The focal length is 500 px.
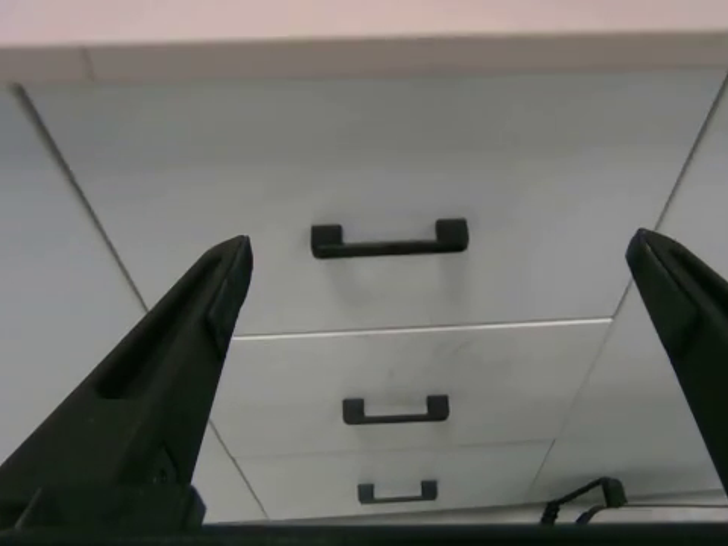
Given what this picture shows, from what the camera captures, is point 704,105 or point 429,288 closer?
point 704,105

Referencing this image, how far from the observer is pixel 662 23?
20.5 cm

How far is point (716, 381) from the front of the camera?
3.41 inches

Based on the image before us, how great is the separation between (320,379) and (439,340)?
0.107m

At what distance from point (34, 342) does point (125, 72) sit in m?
0.248

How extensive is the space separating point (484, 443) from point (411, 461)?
0.280 feet

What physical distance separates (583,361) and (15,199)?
42.0 centimetres

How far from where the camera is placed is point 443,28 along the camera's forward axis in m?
0.209

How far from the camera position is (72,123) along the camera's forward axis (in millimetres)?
250

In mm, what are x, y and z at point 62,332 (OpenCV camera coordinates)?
(-214, 43, 371)

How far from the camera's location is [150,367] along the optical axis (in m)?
0.091

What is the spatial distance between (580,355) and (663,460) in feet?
1.000

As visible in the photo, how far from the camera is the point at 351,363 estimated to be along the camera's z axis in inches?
15.91

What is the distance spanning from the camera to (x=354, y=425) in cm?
45.2

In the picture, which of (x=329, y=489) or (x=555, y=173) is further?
(x=329, y=489)

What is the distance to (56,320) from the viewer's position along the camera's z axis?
361mm

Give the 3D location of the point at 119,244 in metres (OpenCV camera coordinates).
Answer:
(-0.144, -0.017, 0.307)

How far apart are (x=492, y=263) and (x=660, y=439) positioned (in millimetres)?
392

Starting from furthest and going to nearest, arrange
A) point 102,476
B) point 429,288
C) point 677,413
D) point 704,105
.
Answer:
point 677,413
point 429,288
point 704,105
point 102,476

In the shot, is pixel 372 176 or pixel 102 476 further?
pixel 372 176

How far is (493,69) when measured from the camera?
223 mm

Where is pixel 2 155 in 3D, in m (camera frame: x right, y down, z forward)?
(-0.180, -0.059, 0.263)

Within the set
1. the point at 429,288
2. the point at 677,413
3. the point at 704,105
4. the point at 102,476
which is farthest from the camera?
the point at 677,413
